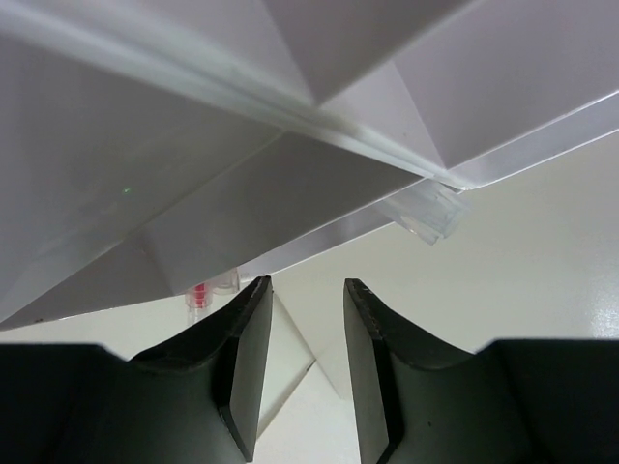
Distance of pixel (524,246) from the lens? In centimetres, please. -> 31.1
What's the camera's distance to pixel (362,306)? In centimetres, please. -> 10.6
Farther one, pixel (454,290) or pixel (594,266)? -> pixel (454,290)
